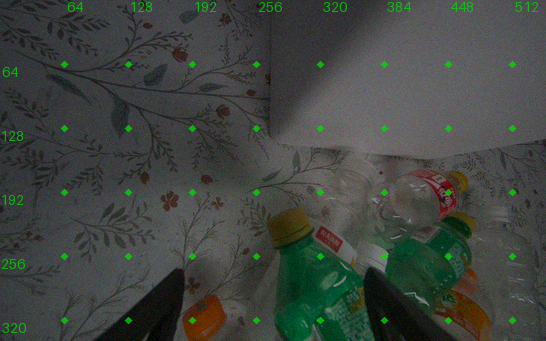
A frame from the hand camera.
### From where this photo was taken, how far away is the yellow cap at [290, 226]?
About 12.8 cm.

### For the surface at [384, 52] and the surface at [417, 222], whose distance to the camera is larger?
The surface at [417, 222].

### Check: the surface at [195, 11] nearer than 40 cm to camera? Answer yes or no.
Yes.

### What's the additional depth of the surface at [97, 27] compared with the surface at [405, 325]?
About 12.6 cm.

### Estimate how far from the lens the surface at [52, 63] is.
About 17.8 cm.

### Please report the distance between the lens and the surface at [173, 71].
About 20.9 cm.

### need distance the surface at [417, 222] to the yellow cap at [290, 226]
About 16.2 cm.

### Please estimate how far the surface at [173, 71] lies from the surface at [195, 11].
About 7.9 cm.

